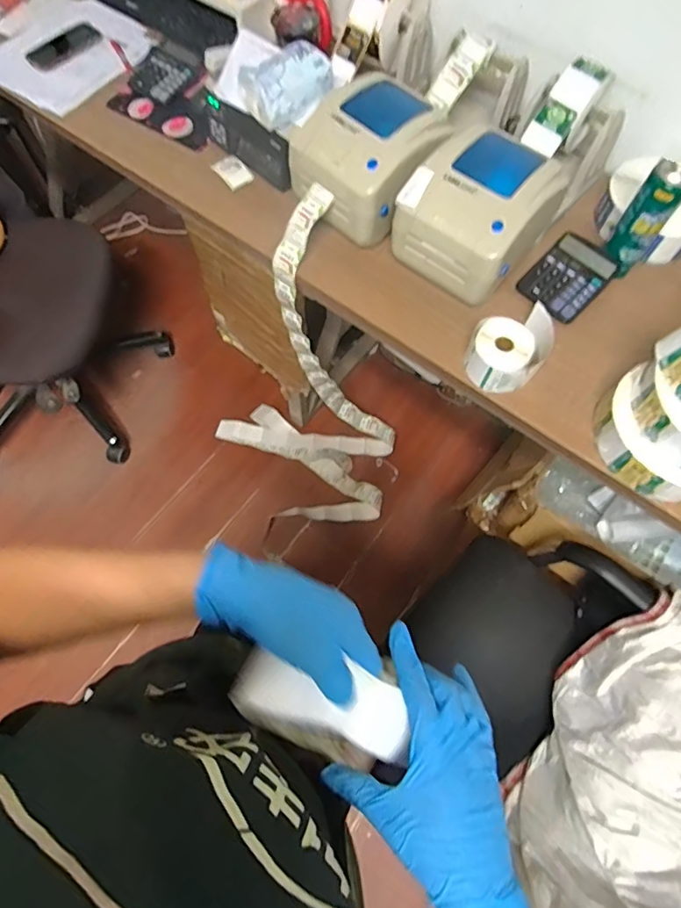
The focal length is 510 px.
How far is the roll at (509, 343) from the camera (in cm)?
80.3
